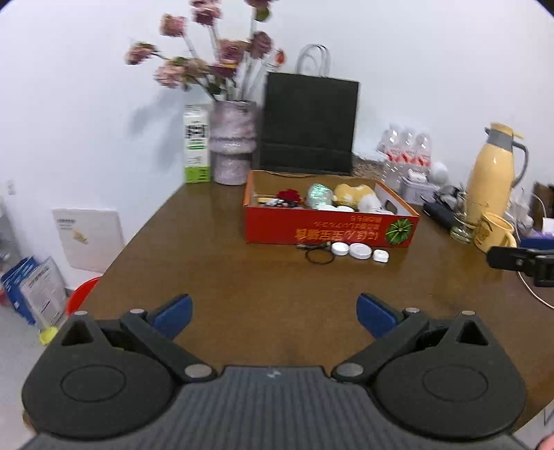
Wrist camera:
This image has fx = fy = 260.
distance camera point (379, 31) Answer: It's about 575 millimeters away.
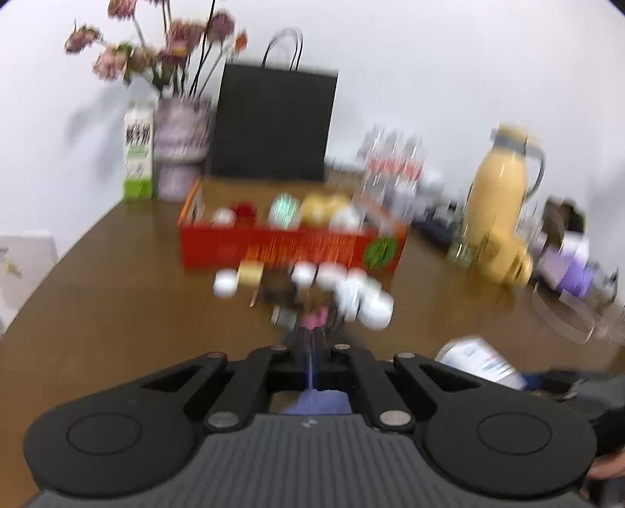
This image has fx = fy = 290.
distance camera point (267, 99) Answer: It's about 568 millimeters away.
